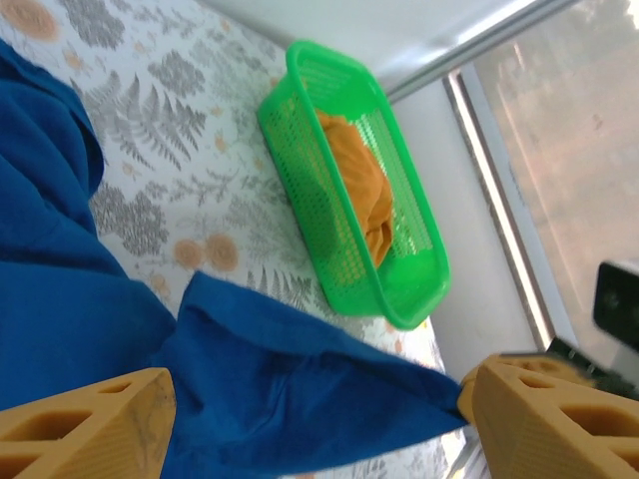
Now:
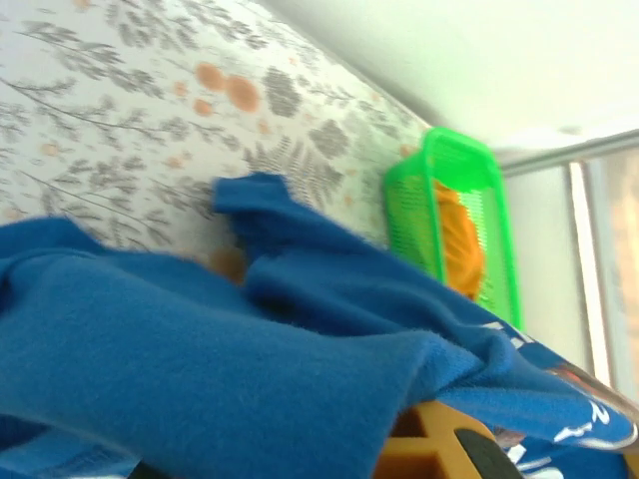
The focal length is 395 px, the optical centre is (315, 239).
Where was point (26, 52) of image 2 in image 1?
out of view
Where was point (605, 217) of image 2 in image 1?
[490, 120]
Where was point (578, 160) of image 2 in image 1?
[453, 69]
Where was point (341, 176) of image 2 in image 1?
[203, 115]
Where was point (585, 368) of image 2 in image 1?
[507, 270]
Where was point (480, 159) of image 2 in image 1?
[358, 77]
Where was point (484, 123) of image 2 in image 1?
[355, 46]
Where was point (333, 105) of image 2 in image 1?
[172, 34]
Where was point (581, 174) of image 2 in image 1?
[459, 83]
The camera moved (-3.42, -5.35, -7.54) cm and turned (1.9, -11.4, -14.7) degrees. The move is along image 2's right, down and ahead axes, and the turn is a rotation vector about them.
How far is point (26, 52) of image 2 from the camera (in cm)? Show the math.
Same point in image 1: out of view, so can't triangulate
Estimated depth ≈ 29.2 cm
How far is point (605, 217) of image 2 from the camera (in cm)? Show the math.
Same point in image 1: (490, 120)
Lens distortion: small
With the camera's turn undone = (490, 120) rotated by (-1.9, 11.4, 14.7) degrees = (619, 185)
Disparity in y = 185 - 217 = -32 px
Pixels from centre = 185 - 239 = -54 px
Depth = (focal length * move down - pixels from centre * move ahead) / disparity = (395 * (-5.35) - (-54) * (-7.54)) / (-32) = (-2113.25 - 407.16) / (-32) = -2520.41 / (-32) = 78.8 cm
